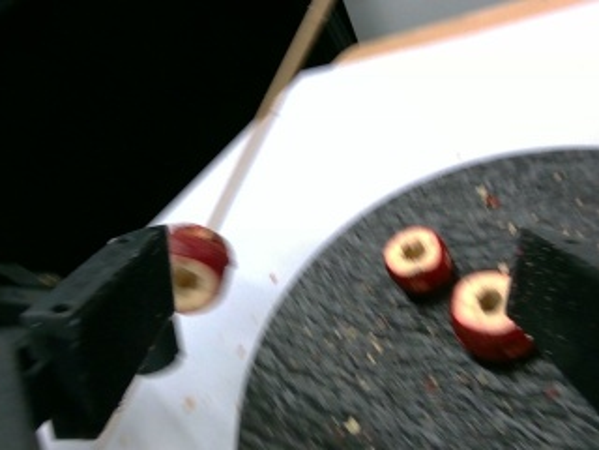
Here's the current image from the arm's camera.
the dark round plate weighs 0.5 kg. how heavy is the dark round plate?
0.5 kg
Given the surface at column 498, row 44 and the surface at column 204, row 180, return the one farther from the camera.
the surface at column 204, row 180
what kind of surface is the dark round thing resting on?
a plain white tabletop
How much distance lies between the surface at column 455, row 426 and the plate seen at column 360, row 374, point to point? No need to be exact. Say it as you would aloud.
four centimetres
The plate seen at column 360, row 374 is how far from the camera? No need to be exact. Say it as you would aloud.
seventeen centimetres
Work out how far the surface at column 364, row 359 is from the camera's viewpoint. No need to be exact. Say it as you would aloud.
eighteen centimetres
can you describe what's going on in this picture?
a gripper with dark fingers is reaching over a white surface with a round, dark, textured plate on it. two red-skinned, cored pieces that look like apple sit on the plate, and a third one is off the plate by the left finger. small crumbs are scattered around, and the area past the left edge of the white surface is very dark.
